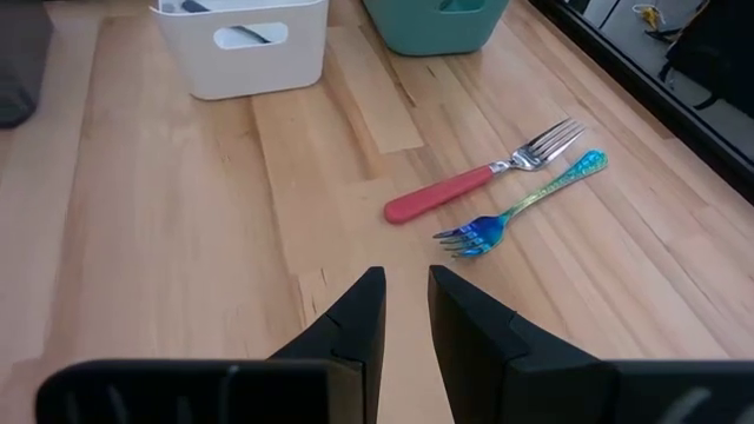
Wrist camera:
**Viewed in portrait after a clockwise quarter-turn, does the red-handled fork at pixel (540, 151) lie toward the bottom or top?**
Bottom.

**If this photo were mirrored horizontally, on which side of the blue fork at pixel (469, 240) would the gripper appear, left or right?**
Right.

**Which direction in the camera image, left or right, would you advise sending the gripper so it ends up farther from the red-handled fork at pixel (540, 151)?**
Left.

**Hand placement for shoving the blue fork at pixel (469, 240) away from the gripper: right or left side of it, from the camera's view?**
Left.

